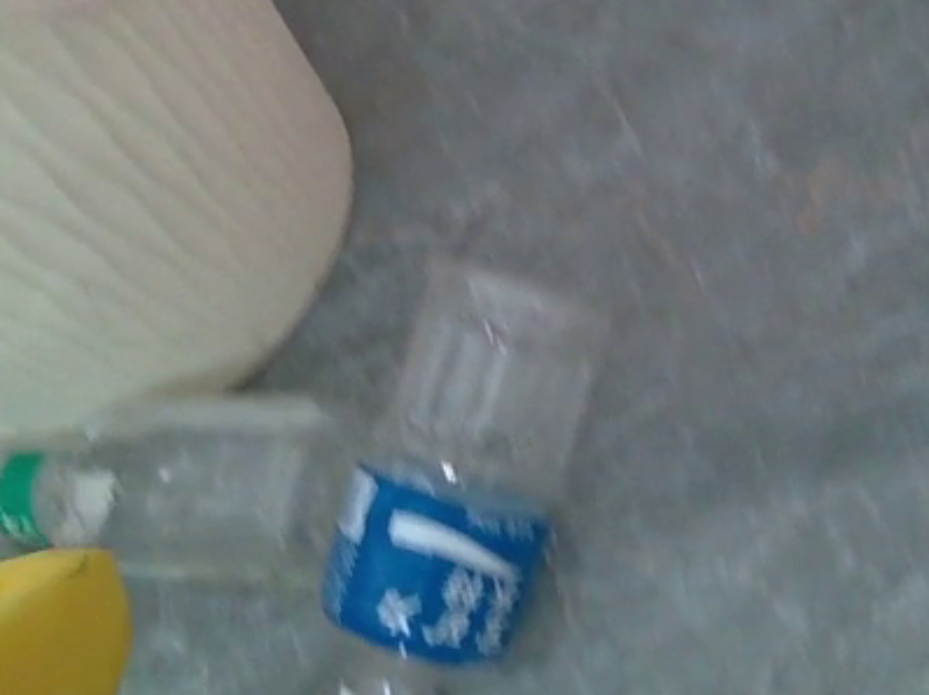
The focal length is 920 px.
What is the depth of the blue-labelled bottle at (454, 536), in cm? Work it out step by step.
Real size ≈ 6.4 cm
Edge pixels: (348, 501), (541, 565)
Size in pixels = √((541 - 348)² + (565 - 501)²) = 203 px
Distance from the camera = focal length · real size / size in pixels = 920 · 6.4 / 203 = 29.0 cm
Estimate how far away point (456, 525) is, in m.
0.272
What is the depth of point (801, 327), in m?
0.339
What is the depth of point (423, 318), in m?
0.296
